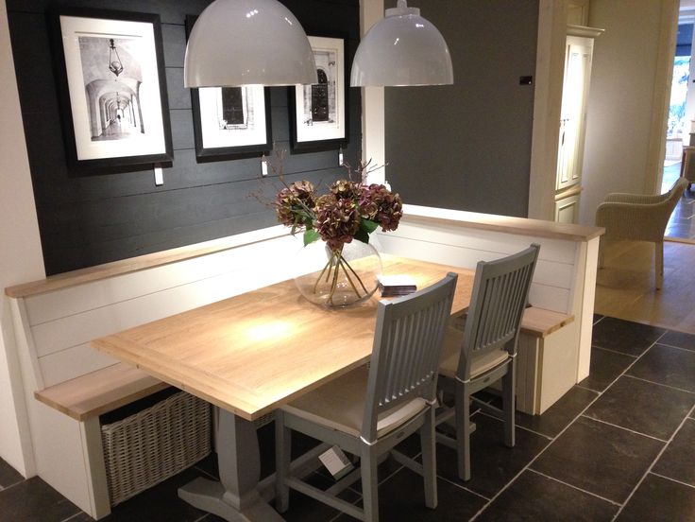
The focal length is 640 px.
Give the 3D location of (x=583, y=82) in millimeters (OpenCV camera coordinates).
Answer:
(2057, -1554, 5617)

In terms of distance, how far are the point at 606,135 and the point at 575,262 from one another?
13.1 feet

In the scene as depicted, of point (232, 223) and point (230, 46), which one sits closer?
point (230, 46)

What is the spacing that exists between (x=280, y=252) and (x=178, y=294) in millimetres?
670

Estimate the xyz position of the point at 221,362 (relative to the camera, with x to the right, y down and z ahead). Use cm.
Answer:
(-39, 31, 199)

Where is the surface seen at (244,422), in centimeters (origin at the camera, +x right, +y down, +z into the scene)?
(-34, 53, 213)

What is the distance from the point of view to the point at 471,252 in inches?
137

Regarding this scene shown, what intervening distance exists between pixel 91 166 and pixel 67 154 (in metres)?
0.10

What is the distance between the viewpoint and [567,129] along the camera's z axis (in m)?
5.55

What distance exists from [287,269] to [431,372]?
1423 millimetres

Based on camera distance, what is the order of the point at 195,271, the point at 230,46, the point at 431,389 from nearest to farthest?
the point at 230,46
the point at 431,389
the point at 195,271

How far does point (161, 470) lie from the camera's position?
2594 millimetres

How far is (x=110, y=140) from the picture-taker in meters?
2.66

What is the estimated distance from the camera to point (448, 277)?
2068mm

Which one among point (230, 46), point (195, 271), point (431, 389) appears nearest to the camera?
point (230, 46)

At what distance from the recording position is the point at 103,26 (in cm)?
257

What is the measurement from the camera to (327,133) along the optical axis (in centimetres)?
368

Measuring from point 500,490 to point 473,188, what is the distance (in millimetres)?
3364

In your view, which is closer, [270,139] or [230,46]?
[230,46]

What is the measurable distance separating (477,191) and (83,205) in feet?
11.6

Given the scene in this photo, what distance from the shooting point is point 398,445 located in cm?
281

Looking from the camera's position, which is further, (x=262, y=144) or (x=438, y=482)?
(x=262, y=144)

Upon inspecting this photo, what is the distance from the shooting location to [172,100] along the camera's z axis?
9.48ft
